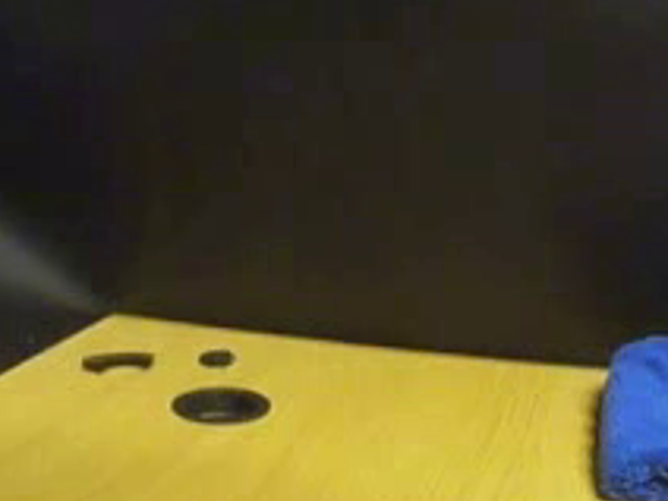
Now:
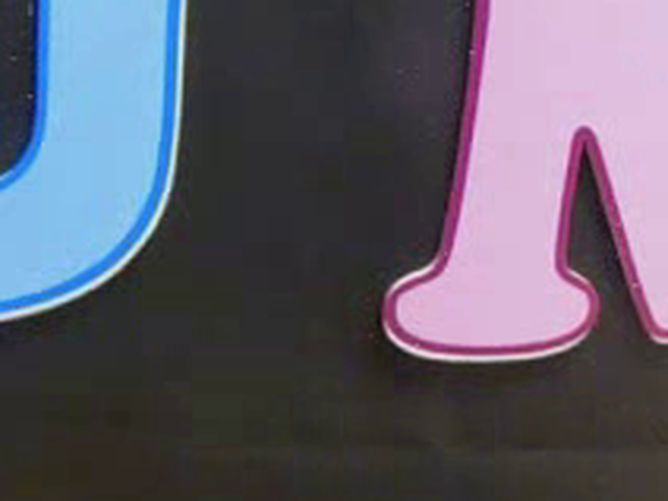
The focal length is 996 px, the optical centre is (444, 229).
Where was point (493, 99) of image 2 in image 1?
out of view
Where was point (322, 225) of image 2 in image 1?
out of view
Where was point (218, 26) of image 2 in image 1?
out of view
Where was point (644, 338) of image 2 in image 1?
out of view
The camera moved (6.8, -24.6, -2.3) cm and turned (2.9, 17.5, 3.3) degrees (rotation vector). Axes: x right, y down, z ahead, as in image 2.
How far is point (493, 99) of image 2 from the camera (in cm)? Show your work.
In image 1: out of view, so can't triangulate
Estimated depth ≈ 47.7 cm
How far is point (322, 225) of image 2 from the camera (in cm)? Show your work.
In image 1: out of view, so can't triangulate
Estimated depth ≈ 48.6 cm
